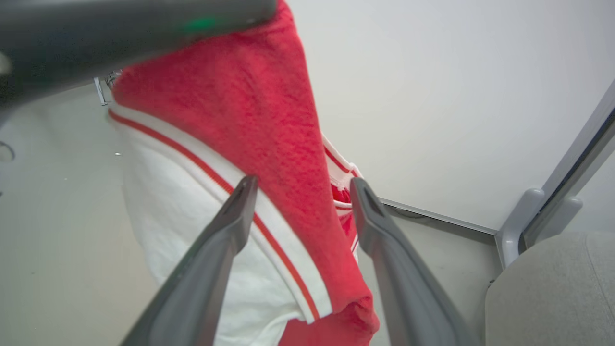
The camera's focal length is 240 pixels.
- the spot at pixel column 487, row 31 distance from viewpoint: 430 millimeters.
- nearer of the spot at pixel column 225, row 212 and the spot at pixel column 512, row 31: The spot at pixel column 225, row 212.
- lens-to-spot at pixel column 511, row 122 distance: 490 millimeters.
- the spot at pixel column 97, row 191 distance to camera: 878 millimeters.
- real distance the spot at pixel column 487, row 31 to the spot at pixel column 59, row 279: 1171 millimeters.
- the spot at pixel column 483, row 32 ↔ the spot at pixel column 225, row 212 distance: 584 millimeters.
